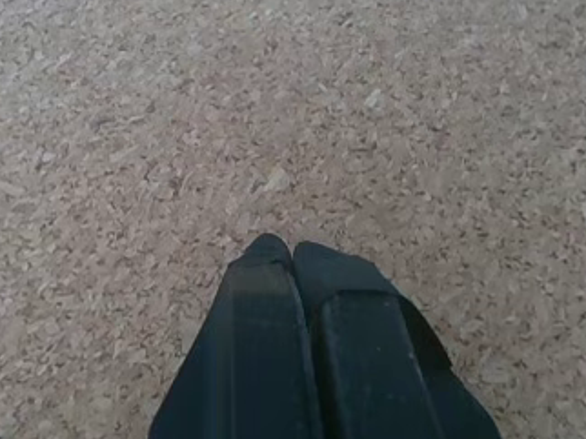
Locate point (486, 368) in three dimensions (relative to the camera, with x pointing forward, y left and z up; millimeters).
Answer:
(99, -26, -20)

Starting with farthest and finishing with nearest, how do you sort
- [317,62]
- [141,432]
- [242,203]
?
1. [317,62]
2. [242,203]
3. [141,432]

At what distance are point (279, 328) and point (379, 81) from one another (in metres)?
0.07

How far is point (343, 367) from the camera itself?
7.0cm

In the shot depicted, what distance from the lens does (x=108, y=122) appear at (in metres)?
0.13

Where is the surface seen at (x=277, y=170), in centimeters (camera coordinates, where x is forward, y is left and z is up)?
(12.1, 0.3, 0.8)

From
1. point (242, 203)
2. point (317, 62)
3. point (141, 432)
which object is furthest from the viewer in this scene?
point (317, 62)

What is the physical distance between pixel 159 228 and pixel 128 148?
20mm

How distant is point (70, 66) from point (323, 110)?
53 mm

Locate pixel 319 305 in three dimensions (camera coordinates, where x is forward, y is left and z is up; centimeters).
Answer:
(8.3, -0.3, -1.0)

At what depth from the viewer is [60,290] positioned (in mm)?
108

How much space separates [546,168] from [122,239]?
0.228ft

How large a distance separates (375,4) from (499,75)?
0.03m

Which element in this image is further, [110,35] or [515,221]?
[110,35]

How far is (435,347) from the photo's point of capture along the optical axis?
0.08 metres

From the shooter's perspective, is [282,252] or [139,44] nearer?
[282,252]

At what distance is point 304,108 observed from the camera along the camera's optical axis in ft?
0.43

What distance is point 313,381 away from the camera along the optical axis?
7.1 cm

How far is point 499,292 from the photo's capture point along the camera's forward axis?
106 mm

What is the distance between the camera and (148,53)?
142 mm

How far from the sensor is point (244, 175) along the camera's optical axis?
12.1 cm

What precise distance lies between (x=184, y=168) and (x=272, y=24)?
0.04 meters
